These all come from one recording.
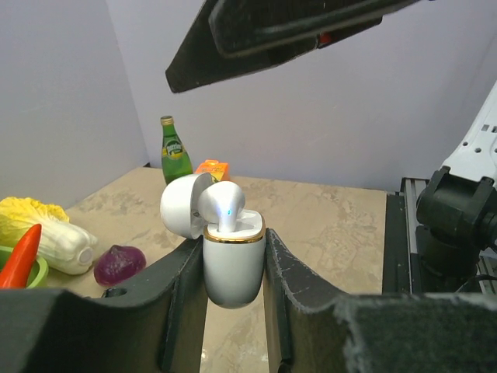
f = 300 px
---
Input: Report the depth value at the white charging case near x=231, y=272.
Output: 10.3 cm
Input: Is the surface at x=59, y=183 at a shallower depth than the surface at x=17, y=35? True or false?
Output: False
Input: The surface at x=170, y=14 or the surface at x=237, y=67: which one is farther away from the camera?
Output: The surface at x=170, y=14
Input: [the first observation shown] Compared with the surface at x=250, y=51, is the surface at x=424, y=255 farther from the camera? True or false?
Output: True
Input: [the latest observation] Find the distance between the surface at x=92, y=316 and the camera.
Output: 4.0 cm
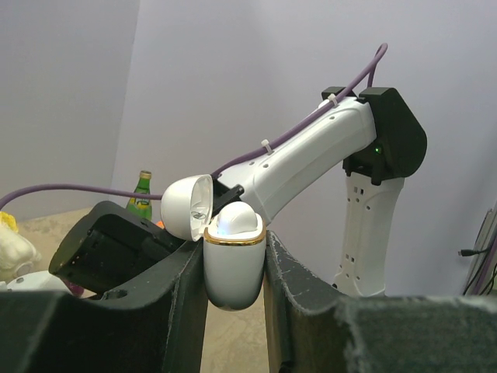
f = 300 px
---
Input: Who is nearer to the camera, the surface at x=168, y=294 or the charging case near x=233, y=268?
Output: The surface at x=168, y=294
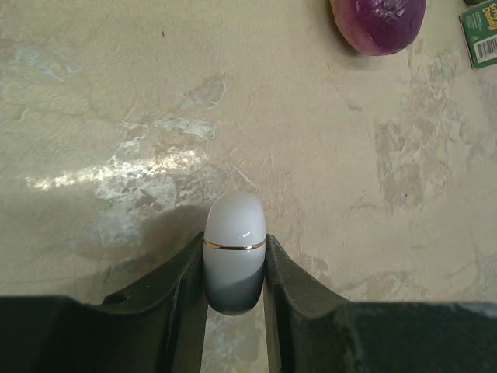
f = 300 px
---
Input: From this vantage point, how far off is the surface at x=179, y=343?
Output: 7.4 cm
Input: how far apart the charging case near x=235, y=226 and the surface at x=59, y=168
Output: 7.9 cm
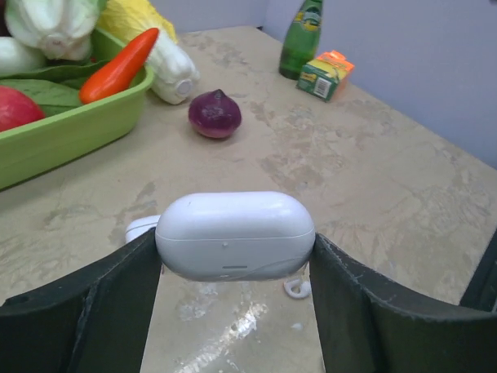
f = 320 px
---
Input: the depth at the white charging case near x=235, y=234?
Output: 12.4 cm
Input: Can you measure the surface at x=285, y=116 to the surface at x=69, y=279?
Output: 49.5 cm
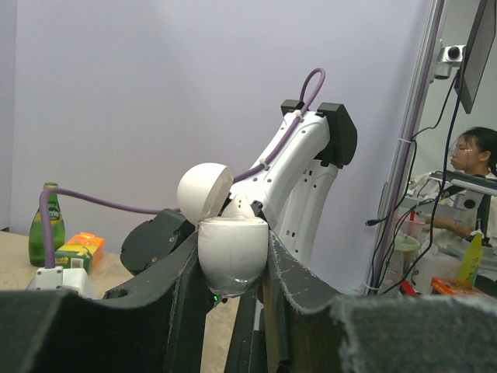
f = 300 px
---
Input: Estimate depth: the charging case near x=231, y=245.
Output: 9.9 cm
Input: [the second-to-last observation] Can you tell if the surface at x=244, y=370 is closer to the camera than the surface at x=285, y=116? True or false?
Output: True
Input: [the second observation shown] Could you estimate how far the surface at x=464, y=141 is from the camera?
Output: 66.3 cm
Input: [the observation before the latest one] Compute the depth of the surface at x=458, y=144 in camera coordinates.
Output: 64.2 cm
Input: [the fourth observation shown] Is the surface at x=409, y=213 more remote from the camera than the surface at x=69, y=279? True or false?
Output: True
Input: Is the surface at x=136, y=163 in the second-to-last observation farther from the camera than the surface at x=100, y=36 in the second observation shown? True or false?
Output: False
